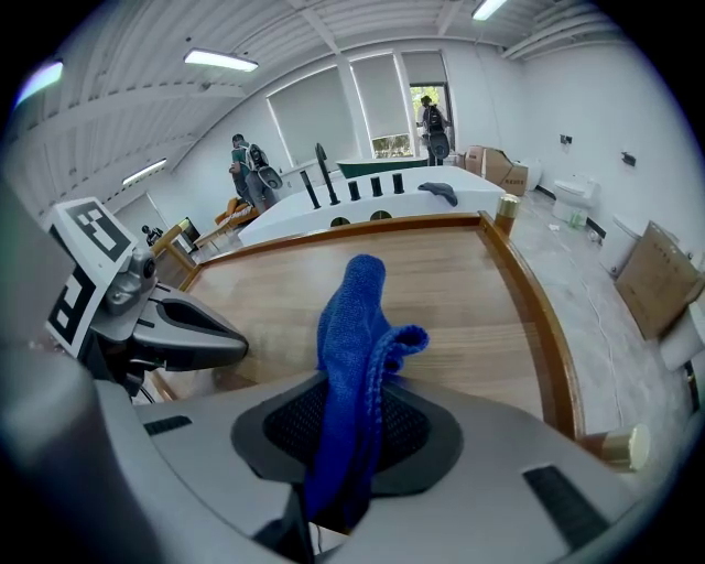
From the lens, the cloth at pixel 353,331 is about 0.097 m away.
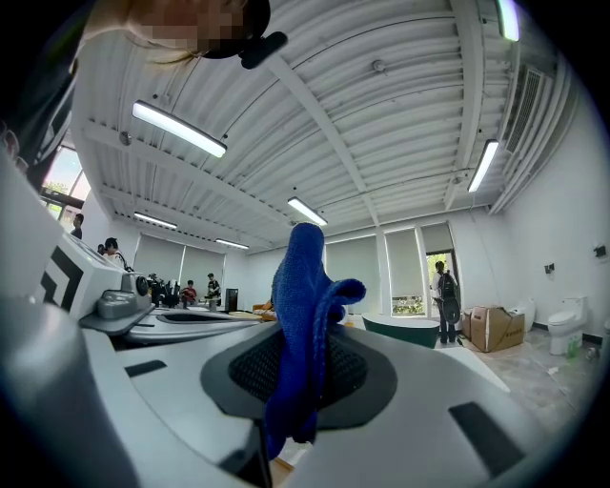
From the lens, the cloth at pixel 303,306 is about 0.089 m away.
